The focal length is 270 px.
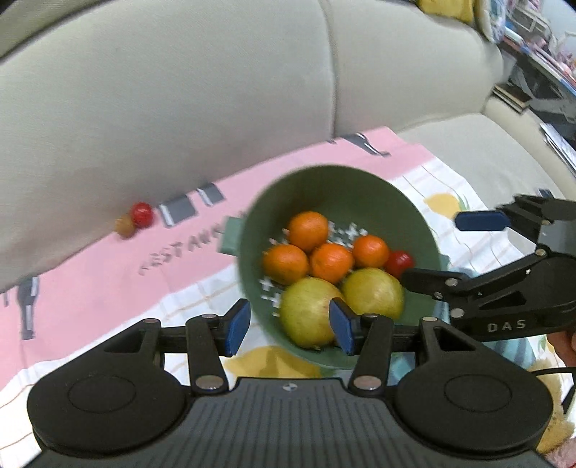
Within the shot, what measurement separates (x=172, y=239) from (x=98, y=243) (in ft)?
0.39

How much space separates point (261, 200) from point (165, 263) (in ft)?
0.43

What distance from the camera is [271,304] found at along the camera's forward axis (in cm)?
26.2

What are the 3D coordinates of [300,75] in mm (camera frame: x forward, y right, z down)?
(332, 14, -235)

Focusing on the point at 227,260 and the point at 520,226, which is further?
the point at 227,260

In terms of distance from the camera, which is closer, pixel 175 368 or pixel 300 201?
pixel 175 368

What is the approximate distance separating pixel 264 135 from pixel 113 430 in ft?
1.22

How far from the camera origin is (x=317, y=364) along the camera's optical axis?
0.18 m

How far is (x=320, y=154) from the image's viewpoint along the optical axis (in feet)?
1.28

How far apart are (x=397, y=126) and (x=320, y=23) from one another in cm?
27.9

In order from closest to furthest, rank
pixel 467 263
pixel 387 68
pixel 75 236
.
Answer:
1. pixel 75 236
2. pixel 467 263
3. pixel 387 68

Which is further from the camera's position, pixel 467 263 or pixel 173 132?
pixel 467 263

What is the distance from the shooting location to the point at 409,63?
0.42 m

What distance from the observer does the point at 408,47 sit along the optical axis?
0.40 meters

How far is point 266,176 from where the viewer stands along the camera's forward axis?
35.8 centimetres

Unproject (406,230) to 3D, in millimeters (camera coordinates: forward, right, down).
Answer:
(274, 126, -11)

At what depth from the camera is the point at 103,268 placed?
26.9 centimetres

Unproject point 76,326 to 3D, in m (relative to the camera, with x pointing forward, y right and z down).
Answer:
(0.223, -0.243, 0.098)

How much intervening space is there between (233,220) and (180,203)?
14.5 centimetres

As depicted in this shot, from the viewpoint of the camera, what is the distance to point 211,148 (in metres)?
0.32

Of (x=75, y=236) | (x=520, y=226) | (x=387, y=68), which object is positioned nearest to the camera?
(x=520, y=226)

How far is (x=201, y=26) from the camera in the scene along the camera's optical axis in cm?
23.2

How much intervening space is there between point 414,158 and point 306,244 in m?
0.27
